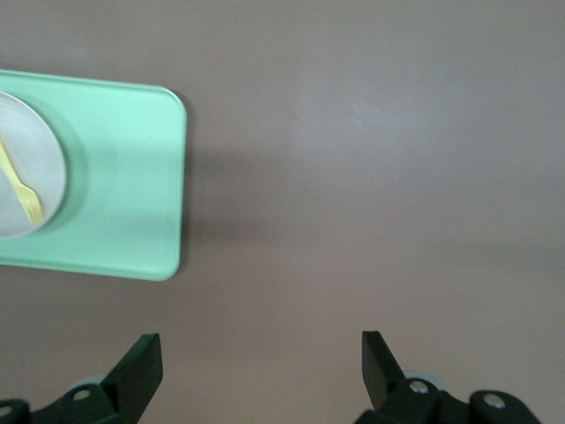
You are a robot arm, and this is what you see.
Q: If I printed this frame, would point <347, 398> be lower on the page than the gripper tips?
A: yes
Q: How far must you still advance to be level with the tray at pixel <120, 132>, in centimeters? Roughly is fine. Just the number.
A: 31
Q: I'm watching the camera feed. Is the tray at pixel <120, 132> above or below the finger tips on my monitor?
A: above
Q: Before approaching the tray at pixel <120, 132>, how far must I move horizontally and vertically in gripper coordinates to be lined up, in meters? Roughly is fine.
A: left by 0.21, up by 0.13
